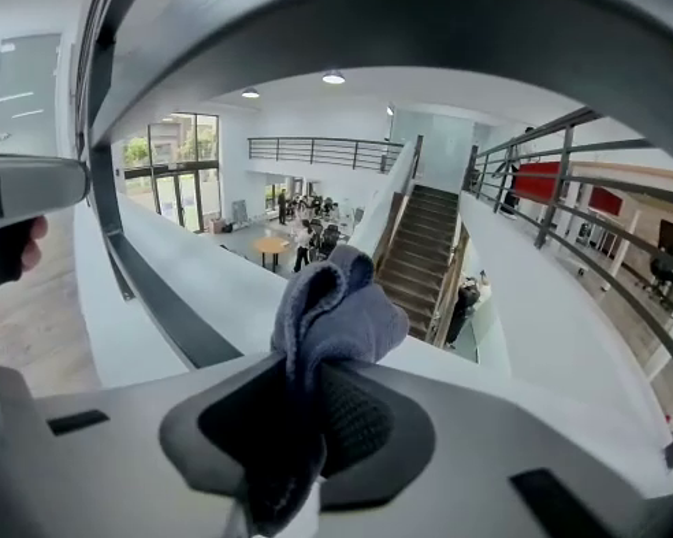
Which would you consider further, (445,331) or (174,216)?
(174,216)

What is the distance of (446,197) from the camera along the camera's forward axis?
505.3 cm

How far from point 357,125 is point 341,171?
1604mm

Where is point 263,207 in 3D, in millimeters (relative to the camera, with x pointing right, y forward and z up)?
(-3502, 9294, 3001)

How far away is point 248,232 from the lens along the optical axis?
8043 mm

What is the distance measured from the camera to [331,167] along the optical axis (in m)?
6.335

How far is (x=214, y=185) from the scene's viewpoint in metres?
6.892

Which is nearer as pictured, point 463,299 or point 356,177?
point 463,299

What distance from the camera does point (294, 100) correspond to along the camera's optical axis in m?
5.969

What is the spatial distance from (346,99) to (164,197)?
7.039 metres

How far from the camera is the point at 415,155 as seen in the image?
5088mm

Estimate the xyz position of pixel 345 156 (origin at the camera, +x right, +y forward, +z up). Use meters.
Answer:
(0.376, 6.115, 3.564)

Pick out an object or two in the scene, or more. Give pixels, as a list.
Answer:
- cloth (331, 305)

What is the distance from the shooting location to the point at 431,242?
4506 mm

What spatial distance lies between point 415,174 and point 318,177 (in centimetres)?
312.2

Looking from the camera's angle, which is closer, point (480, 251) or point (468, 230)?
point (480, 251)

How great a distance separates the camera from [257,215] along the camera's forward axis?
915.9 cm

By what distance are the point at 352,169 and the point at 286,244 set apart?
10.333 feet
